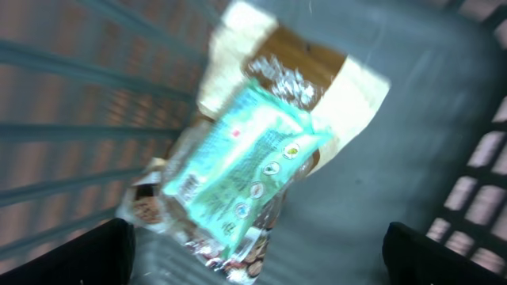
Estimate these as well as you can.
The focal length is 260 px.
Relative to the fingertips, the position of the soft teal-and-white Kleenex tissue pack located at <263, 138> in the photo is higher.
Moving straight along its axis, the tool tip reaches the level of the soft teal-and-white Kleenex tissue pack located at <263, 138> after 9.8 cm.
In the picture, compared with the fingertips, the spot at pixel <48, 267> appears lower.
